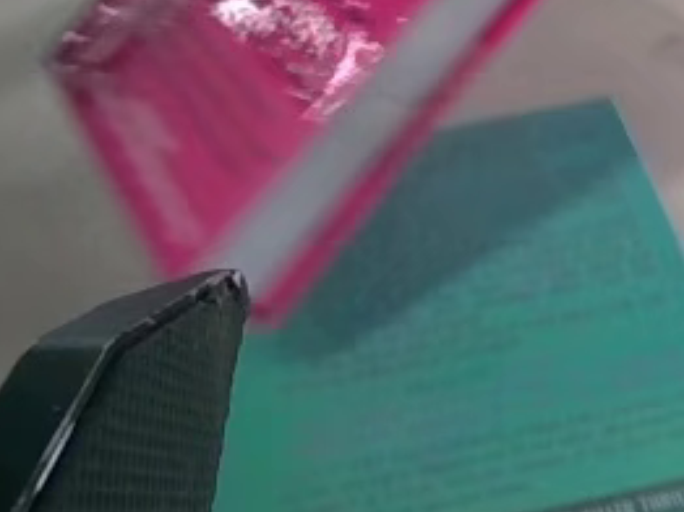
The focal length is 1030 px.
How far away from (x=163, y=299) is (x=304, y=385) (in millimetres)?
234

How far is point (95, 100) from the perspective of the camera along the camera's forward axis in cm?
38.9

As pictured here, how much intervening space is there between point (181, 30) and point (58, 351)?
1.003ft

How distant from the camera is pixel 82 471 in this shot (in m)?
0.072

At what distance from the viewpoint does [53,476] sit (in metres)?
0.069

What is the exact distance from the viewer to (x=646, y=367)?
28.8 cm

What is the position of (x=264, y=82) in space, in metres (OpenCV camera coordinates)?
(-0.023, -0.054, 0.325)

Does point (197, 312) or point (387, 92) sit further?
point (387, 92)

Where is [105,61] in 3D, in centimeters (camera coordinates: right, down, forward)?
(-8.6, -7.3, 39.6)

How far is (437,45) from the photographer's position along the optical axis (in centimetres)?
29.9

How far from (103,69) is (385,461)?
0.627 ft

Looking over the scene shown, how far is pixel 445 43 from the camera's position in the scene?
29.9 centimetres

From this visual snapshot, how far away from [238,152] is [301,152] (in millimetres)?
27

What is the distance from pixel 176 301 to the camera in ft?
0.305

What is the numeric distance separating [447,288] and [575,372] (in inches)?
2.24

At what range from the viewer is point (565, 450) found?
10.85 inches

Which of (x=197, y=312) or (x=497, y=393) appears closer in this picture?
(x=197, y=312)

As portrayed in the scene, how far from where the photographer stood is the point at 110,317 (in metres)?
0.088

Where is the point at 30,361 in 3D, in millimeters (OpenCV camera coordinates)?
(-22, 8, 80)

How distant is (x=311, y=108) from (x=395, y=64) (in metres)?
0.028
